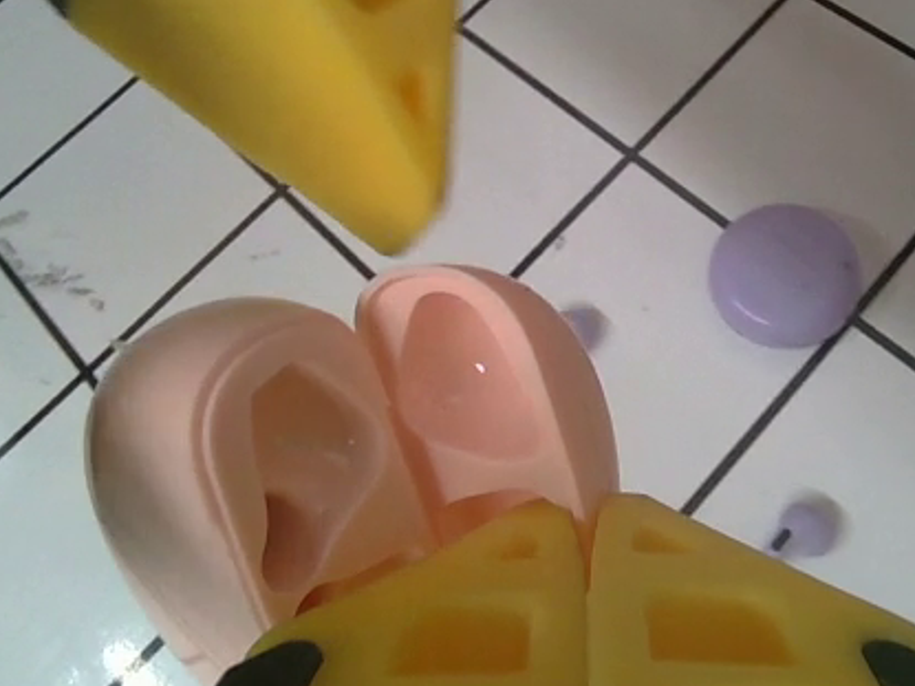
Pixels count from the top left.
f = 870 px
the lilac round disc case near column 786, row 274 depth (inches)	11.1
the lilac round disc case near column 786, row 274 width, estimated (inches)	1.9
